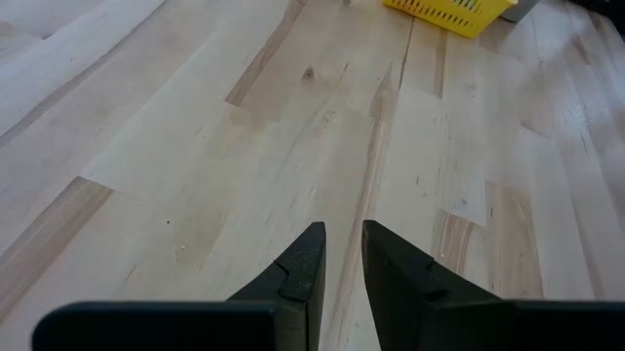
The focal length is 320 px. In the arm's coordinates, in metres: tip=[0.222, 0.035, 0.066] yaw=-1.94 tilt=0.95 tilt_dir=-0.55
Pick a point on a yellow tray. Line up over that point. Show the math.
Yellow tray: pixel (463, 16)
Spot straight below the gripper: (297, 290)
Gap right in the picture ≈ 0.185 m
Gap up in the picture ≈ 0.320 m
Picture right, in the arm's axes = (cos(yaw), sin(yaw)) = (cos(-1.94), sin(-1.94)) = (-0.361, -0.933)
Picture up, in the arm's axes = (-sin(yaw), cos(yaw)) = (0.933, -0.361)
Move = gap right * picture right + gap up * picture up = 0.185 * (-0.361, -0.933) + 0.320 * (0.933, -0.361) = (0.232, -0.288) m
New position = tip + move = (0.222, 0.035) + (0.232, -0.288) = (0.454, -0.253) m
Length of the move = sqrt(0.232^2 + (-0.288)^2) = 0.370 m
Already lined up (within 0.02 m)? 0.370 >= 0.02, so no
